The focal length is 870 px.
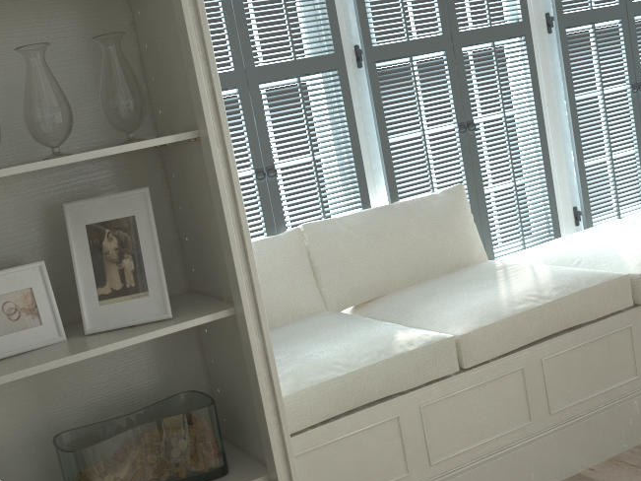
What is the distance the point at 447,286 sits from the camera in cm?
330

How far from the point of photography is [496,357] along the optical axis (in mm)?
2892

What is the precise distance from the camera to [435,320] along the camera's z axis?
9.68 feet

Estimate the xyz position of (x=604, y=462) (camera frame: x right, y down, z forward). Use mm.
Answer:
(983, 773, 3108)

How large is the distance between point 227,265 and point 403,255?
1.53 meters

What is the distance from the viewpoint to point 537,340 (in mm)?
2995

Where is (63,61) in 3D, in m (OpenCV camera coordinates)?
(-0.62, -0.43, 2.09)

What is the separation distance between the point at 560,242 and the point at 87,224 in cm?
232

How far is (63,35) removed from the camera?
2.09m

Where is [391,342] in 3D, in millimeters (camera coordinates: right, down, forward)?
(218, 316, 2727)

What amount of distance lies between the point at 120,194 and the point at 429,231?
1.72 meters

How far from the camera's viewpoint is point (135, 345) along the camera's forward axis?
221 centimetres

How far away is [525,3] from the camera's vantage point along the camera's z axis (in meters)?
3.84

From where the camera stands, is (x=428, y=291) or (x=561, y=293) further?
(x=428, y=291)

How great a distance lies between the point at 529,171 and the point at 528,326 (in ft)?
3.82

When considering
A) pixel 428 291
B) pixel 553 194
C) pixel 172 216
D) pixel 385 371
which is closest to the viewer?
pixel 172 216

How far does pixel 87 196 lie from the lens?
83.9 inches

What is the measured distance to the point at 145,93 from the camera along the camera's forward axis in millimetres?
2195

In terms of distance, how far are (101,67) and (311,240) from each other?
1.43m

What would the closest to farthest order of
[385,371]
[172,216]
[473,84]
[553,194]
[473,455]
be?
[172,216] → [385,371] → [473,455] → [473,84] → [553,194]

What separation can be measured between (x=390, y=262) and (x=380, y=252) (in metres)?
0.06

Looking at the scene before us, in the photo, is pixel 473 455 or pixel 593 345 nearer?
pixel 473 455

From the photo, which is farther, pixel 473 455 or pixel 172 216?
pixel 473 455
